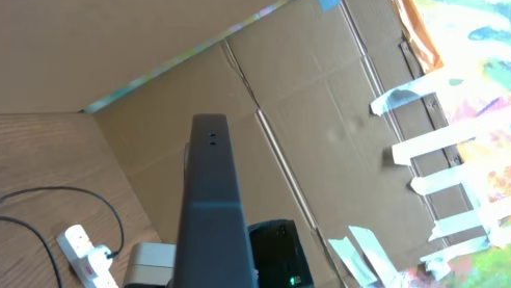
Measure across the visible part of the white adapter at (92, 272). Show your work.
Actual span ≈ 6.5 cm
Opposite edges: (81, 280), (111, 262)
Span in pixels = √((111 − 81)² + (280 − 262)²) = 35 px
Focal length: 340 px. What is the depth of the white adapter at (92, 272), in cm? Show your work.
Depth = focal length × actual span ÷ span in pixels = 340 × 6.5 ÷ 35 = 63.1 cm
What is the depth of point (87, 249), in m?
0.667
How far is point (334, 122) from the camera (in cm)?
90.8
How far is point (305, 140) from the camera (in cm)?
92.8
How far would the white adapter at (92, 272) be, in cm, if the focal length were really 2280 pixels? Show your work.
Depth = focal length × actual span ÷ span in pixels = 2280 × 6.5 ÷ 35 = 423.4 cm
